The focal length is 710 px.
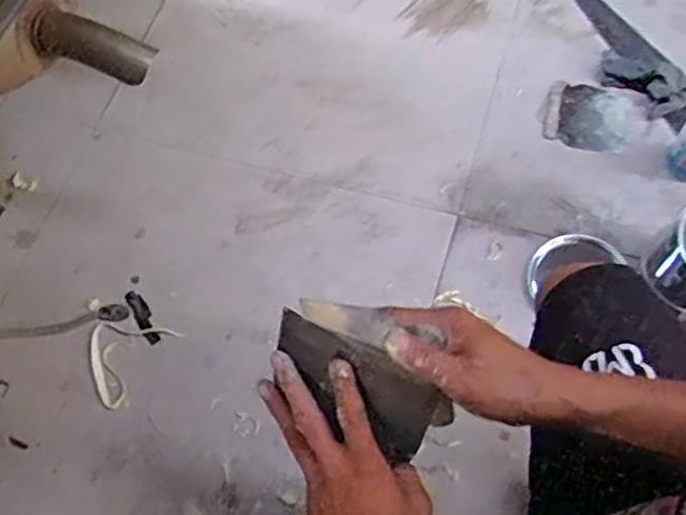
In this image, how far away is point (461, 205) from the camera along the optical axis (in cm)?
102.6

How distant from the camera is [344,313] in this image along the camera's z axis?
457mm

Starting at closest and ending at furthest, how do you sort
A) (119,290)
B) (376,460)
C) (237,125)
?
(376,460)
(119,290)
(237,125)

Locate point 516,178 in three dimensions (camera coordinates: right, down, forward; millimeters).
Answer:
(253, -115, 1043)

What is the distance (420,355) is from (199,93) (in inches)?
32.80

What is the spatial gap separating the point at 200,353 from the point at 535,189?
0.525 m

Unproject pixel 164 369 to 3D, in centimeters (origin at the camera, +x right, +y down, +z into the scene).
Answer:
(-23.8, 14.9, 94.0)

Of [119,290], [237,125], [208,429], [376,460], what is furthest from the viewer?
[237,125]

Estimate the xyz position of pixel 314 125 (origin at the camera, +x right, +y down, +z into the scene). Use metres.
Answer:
(-0.045, -0.205, 1.103)

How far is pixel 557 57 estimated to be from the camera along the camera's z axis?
110.4cm

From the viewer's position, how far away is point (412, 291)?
0.988m

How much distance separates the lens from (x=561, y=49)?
3.639ft

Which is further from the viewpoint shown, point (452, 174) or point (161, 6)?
point (161, 6)

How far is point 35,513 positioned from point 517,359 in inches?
28.06

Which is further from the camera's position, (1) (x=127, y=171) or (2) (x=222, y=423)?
(1) (x=127, y=171)

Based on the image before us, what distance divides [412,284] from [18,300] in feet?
1.854

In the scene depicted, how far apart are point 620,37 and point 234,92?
24.16 inches

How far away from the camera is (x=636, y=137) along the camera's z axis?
103.7cm

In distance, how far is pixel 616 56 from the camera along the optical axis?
1.099m

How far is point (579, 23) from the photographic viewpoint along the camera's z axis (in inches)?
44.78

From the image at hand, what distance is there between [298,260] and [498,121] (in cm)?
37.6

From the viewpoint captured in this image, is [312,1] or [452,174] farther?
[312,1]

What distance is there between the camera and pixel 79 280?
106.4 centimetres
